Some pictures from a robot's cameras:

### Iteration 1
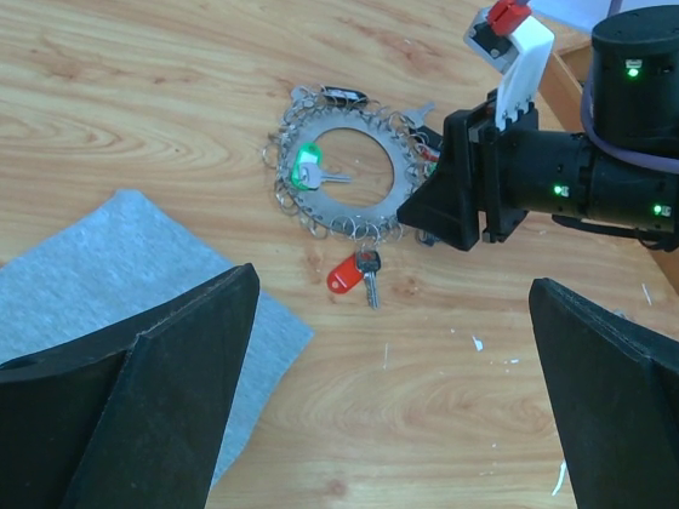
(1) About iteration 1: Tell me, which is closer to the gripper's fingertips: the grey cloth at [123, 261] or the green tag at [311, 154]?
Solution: the grey cloth

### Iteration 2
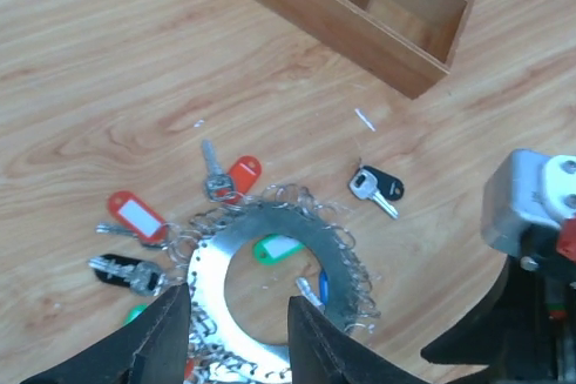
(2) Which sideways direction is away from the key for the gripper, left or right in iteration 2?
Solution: left
